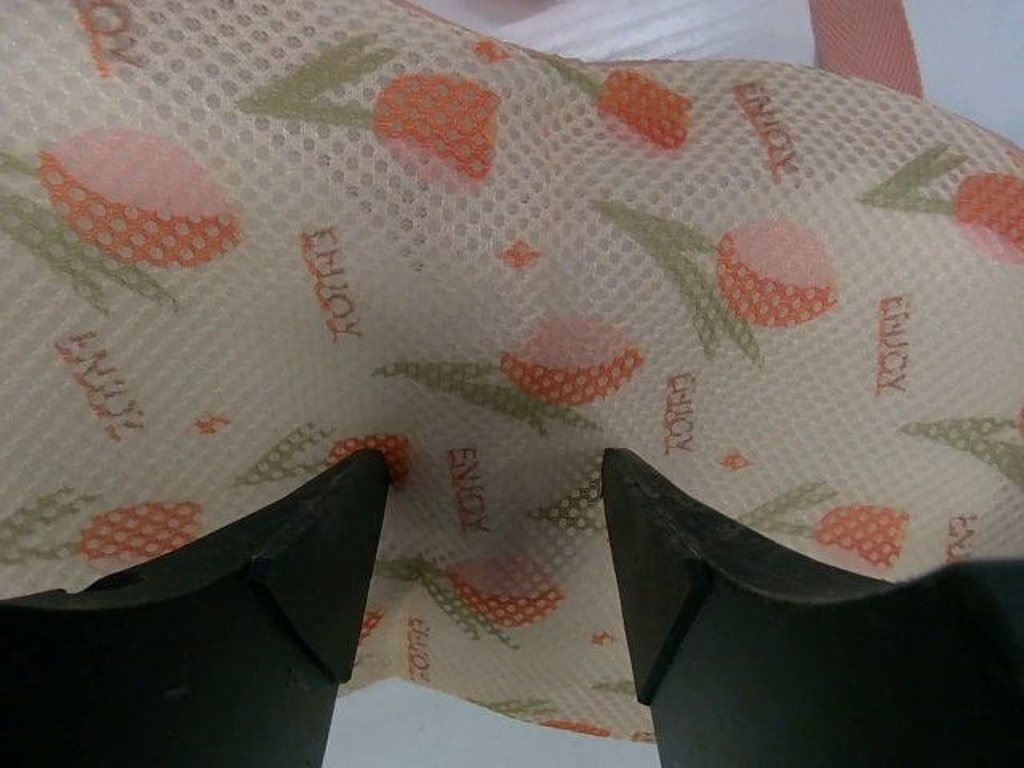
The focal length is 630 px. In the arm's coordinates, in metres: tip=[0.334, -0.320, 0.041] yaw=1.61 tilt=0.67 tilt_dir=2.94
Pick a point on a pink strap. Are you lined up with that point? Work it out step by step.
Pink strap: pixel (861, 36)
Spot straight below the gripper: (491, 461)
Gap right in the picture ≈ 0.099 m
Gap up in the picture ≈ 0.100 m
Picture right, in the arm's axes = (cos(yaw), sin(yaw)) = (cos(1.61), sin(1.61)) = (-0.039, 0.999)
Picture up, in the arm's axes = (-sin(yaw), cos(yaw)) = (-0.999, -0.039)
Move = gap right * picture right + gap up * picture up = 0.099 * (-0.039, 0.999) + 0.100 * (-0.999, -0.039) = (-0.104, 0.095) m
Target = tip + move = (0.334, -0.320) + (-0.104, 0.095) = (0.230, -0.225) m
Distance to move = sqrt((-0.104)^2 + 0.095^2) = 0.141 m
Lined up (within 0.02 m)? 0.141 >= 0.02, so no
